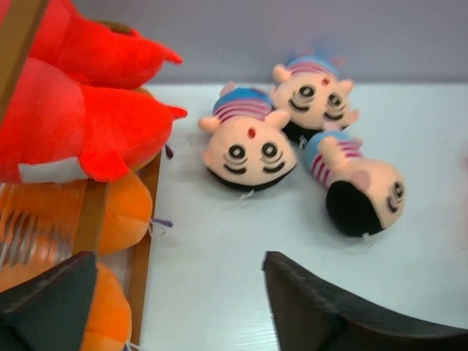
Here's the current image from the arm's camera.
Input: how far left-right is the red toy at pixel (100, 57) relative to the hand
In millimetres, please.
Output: 81 millimetres left
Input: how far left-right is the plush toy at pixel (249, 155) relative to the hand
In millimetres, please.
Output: 81 millimetres right
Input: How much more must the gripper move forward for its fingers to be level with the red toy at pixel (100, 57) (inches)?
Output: 9.6 inches
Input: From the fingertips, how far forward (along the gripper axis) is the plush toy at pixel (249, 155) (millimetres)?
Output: 275 millimetres
